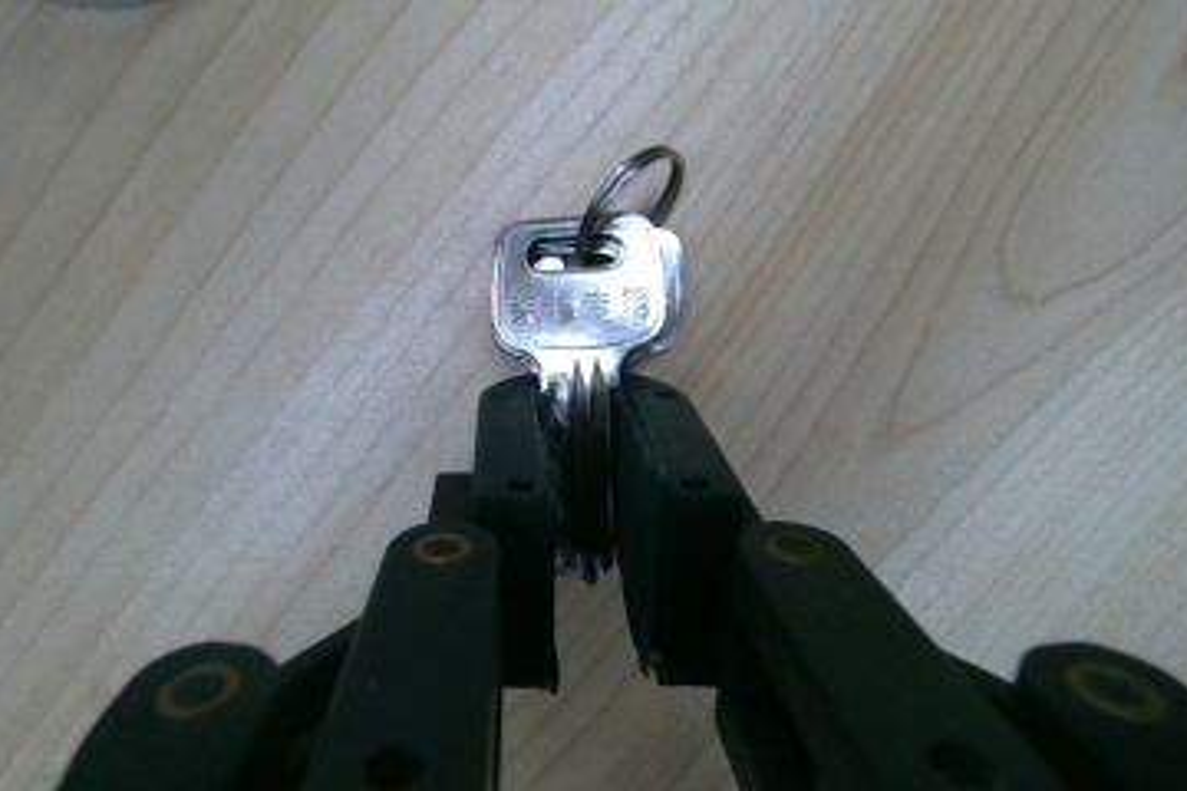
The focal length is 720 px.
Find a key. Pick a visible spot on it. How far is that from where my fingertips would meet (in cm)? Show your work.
Where the fingertips would meet: at (565, 443), depth ≈ 11.4 cm
Key: at (585, 304), depth ≈ 9.1 cm
Forward = object depth - fingertip depth = 9.1 - 11.4 = -2.3 cm
Right of the fingertips ≈ 0.1 cm
Down from the fingertips ≈ -1.9 cm
Straight-line distance = √(forward² + right² + down²) = √((-2.3)² + 0.1² + (-1.9)²) = 3.0 cm
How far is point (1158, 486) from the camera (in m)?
0.11
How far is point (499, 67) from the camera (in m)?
0.11
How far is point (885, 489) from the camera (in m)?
0.11
